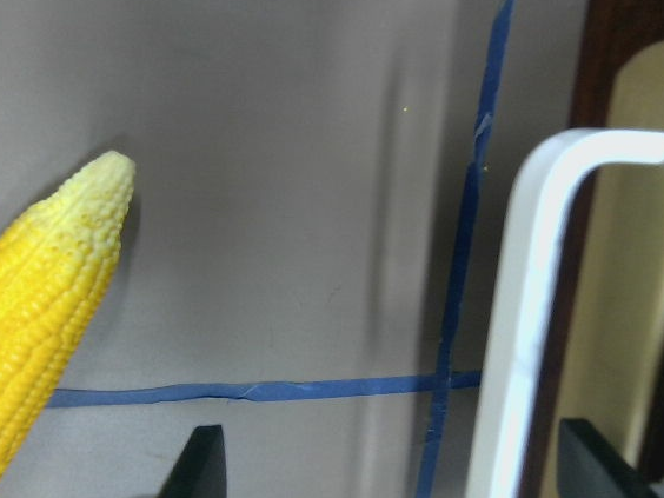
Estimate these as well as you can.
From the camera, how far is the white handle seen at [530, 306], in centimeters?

about 13.3 centimeters

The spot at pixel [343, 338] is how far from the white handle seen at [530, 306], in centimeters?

about 16.4 centimeters

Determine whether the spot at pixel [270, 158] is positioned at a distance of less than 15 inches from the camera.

yes

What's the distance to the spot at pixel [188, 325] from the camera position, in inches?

about 10.3 inches

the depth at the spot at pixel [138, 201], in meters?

about 0.242 meters

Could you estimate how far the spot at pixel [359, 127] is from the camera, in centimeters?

about 26.4 centimeters

